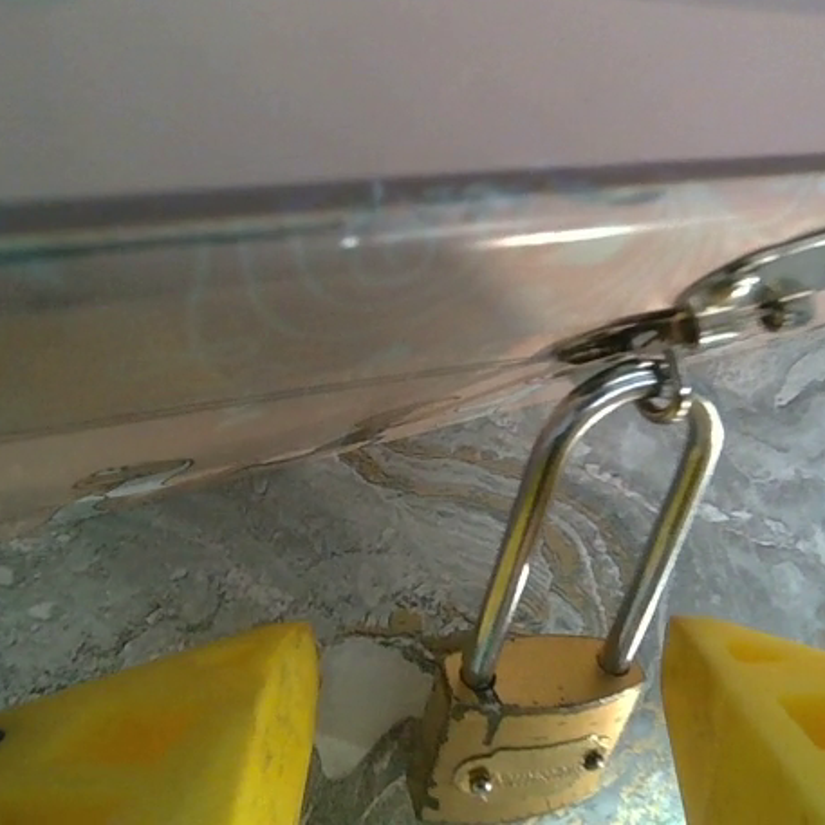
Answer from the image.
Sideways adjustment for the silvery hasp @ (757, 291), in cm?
right by 2.2 centimeters
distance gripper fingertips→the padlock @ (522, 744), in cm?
1.3 centimeters
